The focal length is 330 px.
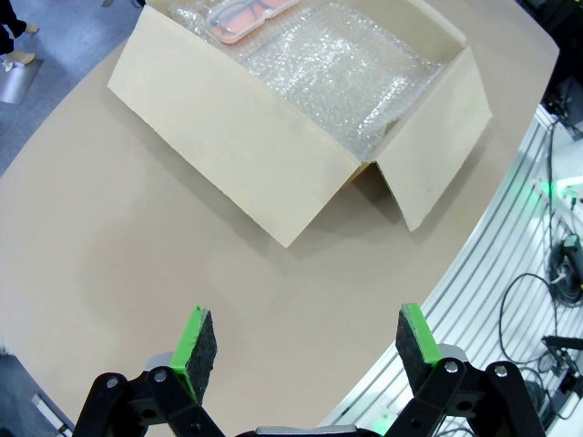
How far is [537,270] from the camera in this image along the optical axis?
0.595m

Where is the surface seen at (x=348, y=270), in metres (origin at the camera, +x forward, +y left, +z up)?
(0.406, -0.072, -0.059)

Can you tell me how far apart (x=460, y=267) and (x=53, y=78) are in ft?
6.158

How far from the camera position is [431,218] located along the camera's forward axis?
42.7 cm

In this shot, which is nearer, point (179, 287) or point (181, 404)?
point (181, 404)

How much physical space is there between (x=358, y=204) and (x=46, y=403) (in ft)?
4.775

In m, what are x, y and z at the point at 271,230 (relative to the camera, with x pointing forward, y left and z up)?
(0.375, 0.023, -0.008)

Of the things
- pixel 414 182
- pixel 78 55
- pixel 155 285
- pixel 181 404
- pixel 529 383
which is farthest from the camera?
pixel 78 55

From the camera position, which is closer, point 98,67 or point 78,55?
point 98,67

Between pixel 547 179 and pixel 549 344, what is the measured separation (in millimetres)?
386

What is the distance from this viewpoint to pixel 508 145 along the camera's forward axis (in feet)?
1.506

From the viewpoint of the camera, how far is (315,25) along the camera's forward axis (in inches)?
17.33

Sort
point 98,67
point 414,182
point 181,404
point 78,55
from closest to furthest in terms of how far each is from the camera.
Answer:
point 181,404 → point 414,182 → point 98,67 → point 78,55

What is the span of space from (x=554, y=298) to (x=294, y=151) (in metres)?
0.719

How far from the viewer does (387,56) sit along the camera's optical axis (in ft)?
1.452

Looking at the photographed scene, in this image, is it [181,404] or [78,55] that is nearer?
[181,404]

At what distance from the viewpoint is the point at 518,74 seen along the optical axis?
48.8 centimetres

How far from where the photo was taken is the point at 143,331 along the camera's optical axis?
372 millimetres

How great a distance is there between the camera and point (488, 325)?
56.5 centimetres

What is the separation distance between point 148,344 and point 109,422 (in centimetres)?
33.0

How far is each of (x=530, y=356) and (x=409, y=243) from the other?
506 millimetres

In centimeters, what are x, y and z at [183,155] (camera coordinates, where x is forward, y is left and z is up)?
(37.9, 13.0, 8.3)

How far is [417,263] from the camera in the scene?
1.364 feet
